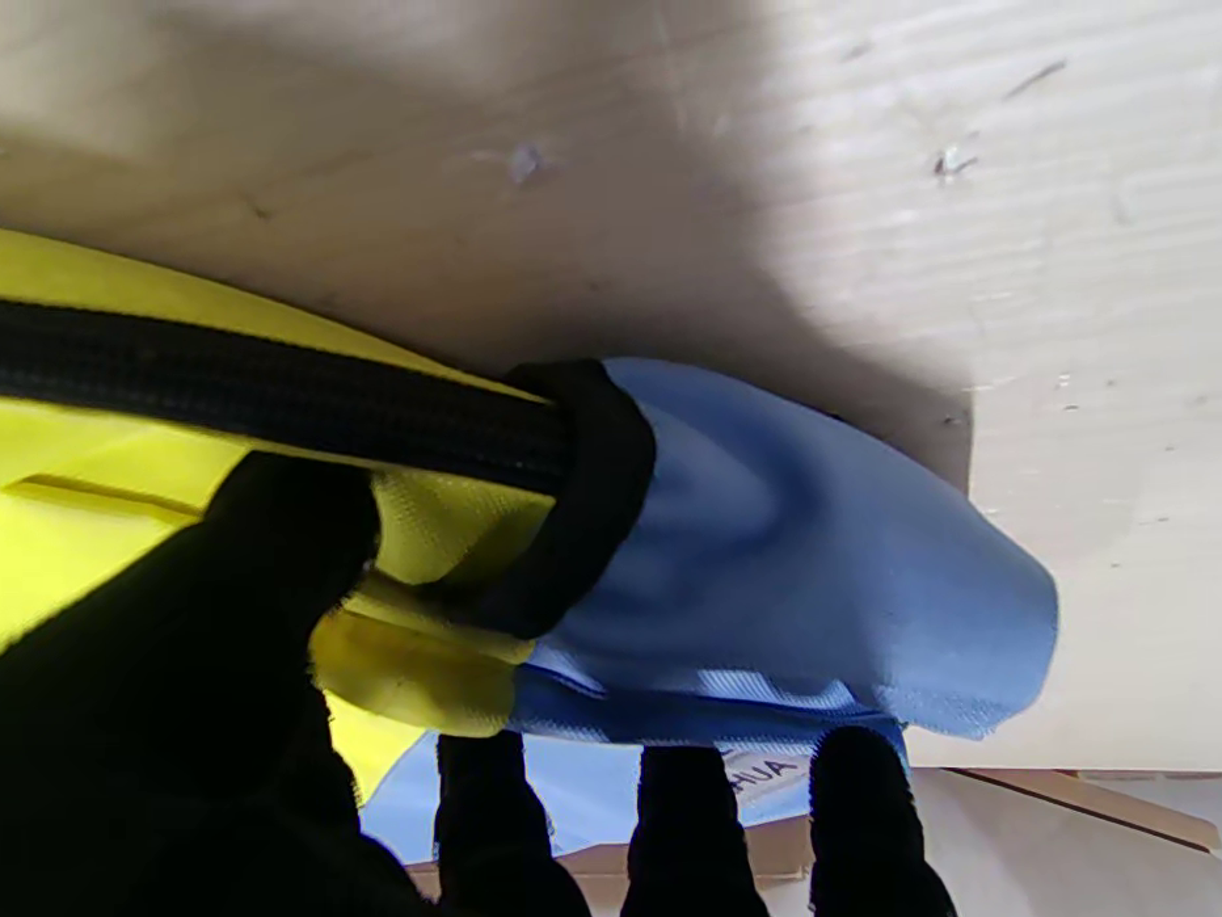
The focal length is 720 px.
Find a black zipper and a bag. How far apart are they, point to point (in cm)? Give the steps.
Black zipper: pixel (193, 375), depth ≈ 7.7 cm
Bag: pixel (682, 568), depth ≈ 10.4 cm
Offset in the image plane ≈ 6.1 cm
Depth offset = 10.4 - 7.7 = 2.7 cm
Total distance = √(offset in the image plane² + depth offset²) = √(6.1² + 2.7²) = 6.7 cm
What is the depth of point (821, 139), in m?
0.08
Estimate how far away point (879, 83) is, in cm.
7.6
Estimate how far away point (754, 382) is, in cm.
12.4
